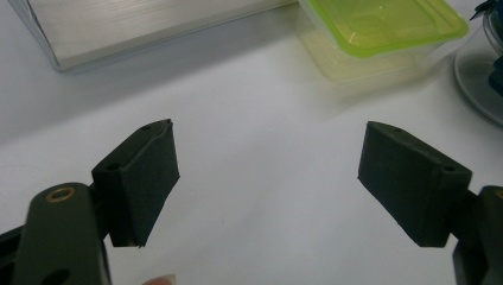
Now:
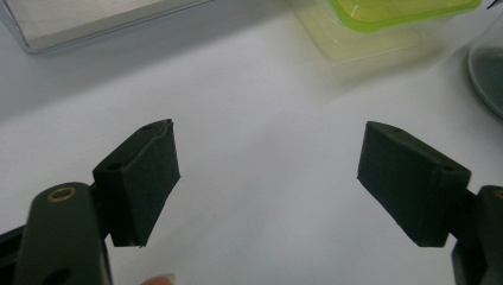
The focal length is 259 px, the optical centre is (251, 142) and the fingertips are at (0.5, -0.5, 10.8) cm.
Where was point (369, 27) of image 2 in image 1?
[365, 53]
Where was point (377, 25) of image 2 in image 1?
[373, 51]
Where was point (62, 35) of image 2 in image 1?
[88, 55]
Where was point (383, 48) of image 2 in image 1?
[381, 69]
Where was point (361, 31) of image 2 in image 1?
[358, 56]
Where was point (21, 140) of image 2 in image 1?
[49, 150]
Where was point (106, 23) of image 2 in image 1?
[127, 44]
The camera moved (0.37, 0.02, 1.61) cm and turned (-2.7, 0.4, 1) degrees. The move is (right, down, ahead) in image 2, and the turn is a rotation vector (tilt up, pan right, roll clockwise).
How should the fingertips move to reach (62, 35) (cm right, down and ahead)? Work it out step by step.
Match in image 1: (88, 55)
Lens distortion: small
With the camera's turn undone = (88, 55) rotated by (2.7, -0.4, -1) degrees = (81, 44)
Disparity in x = 81 − 62 = 19 px
Pixels from centre = 81 − 251 = -170 px
Depth = (focal length × move right − pixels from centre × move ahead) ÷ disparity = (259 × 0.37 − (-170) × 1.61) ÷ 19 = (95.83 − (-273.7)) ÷ 19 = 369.53 ÷ 19 = 19.4 cm
Right of the camera ≈ -14.4 cm
Down from the camera ≈ -8.2 cm
From the fingertips = (right, down, depth) − fingertips = (-14.4, -8.2, 19.4) − (0.5, -0.5, 10.8) = (-14.9, -7.7, 8.6) cm
Between the fingers? no
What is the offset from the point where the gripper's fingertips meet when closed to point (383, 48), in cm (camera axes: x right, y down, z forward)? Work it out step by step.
Match in image 1: (381, 69)
Lens distortion: small
With the camera's turn undone = (381, 69) rotated by (2.7, -0.4, -1) degrees = (379, 54)
Disparity in y = 54 − 48 = 6 px, too small to triangulate
Estimated depth ≈ 25.7 cm
Right of the camera ≈ 13.3 cm
Down from the camera ≈ -9.5 cm
From the fingertips = (right, down, depth) − fingertips = (13.3, -9.5, 25.7) − (0.5, -0.5, 10.8) = (12.8, -9.0, 14.9) cm
Between the fingers? no
